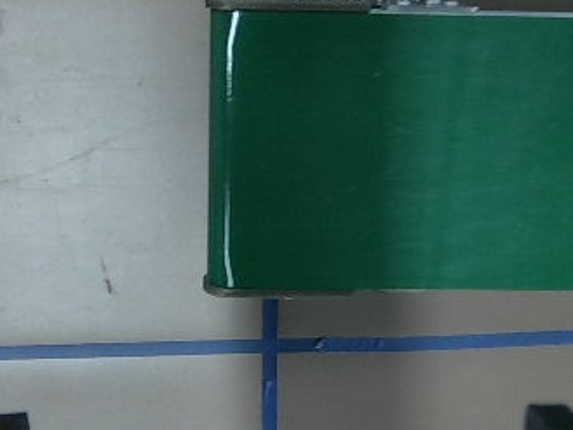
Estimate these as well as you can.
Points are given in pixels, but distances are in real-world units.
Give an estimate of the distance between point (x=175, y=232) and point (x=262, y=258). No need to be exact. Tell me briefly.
It comes to 89 mm.

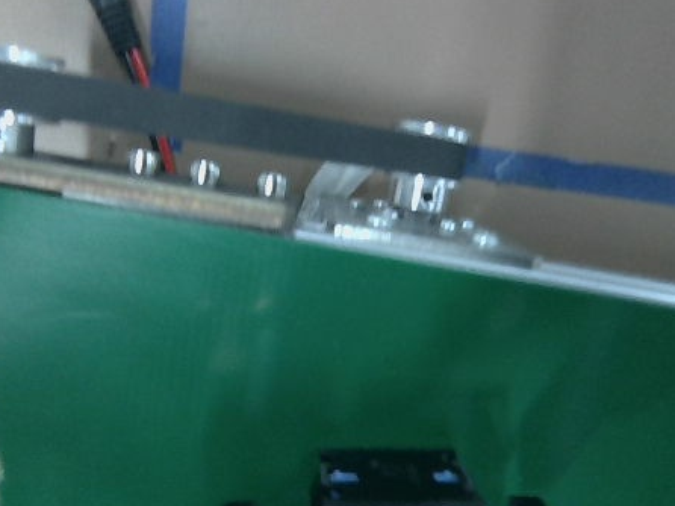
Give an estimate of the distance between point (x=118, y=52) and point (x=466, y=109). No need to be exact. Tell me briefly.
It comes to 105 mm.

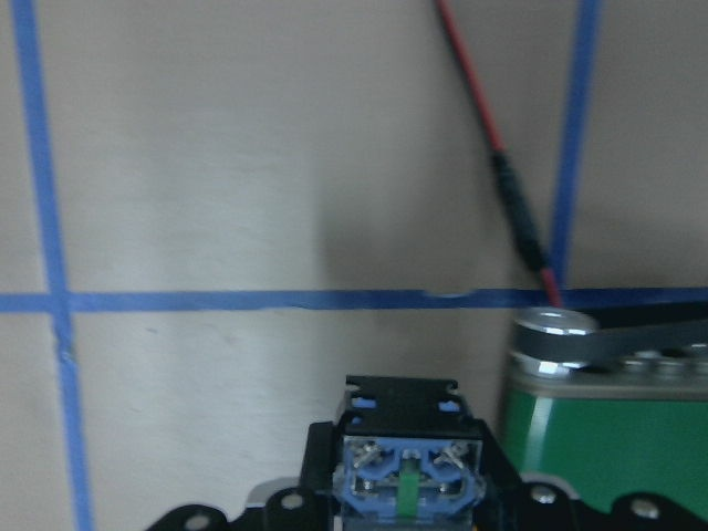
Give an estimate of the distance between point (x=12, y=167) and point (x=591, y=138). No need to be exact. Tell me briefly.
It comes to 264 mm.

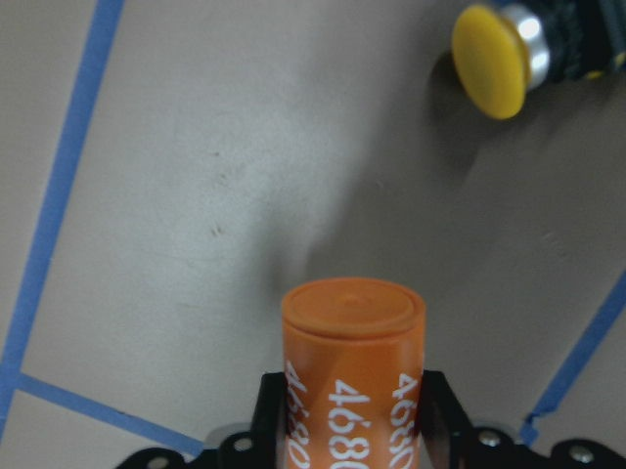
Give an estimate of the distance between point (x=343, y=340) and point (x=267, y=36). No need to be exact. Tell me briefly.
It comes to 119 mm.

